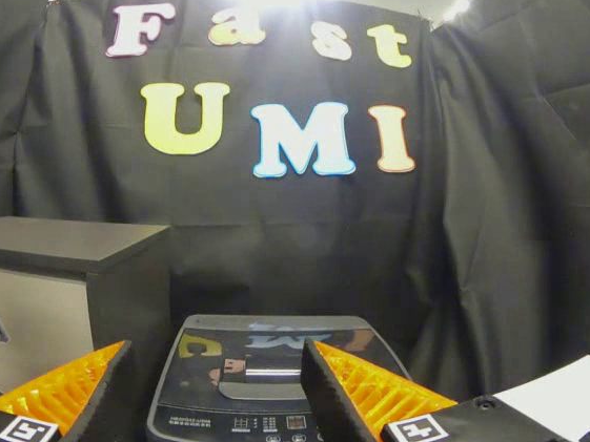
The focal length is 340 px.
How much farther into the scene does the spot at pixel (98, 41) lie than the small grey top-loading washing machine near (243, 429), in inches? Reply in plain English.
About 26.6 in.
How long would a straight line from the spot at pixel (140, 273) to the small grey top-loading washing machine near (243, 429) be, in inches? Reply in plain English.
I'd say 10.9 in.
Give an estimate of the distance between the spot at pixel (425, 315) and the spot at pixel (284, 60). [inches] Reply in plain English.
The distance is about 49.5 in.
If you measured straight from the spot at pixel (195, 303) to the spot at pixel (20, 12) with a ruler, what would you get, in inches? Reply in plain English.
Around 58.9 in.
Distance of the spot at pixel (284, 60) from the lens, in inches? Reply in plain English.
Its depth is about 46.8 in.
What's the depth of the spot at pixel (195, 303) in this frame, in inches? Reply in plain English.
Somewhere near 43.0 in.
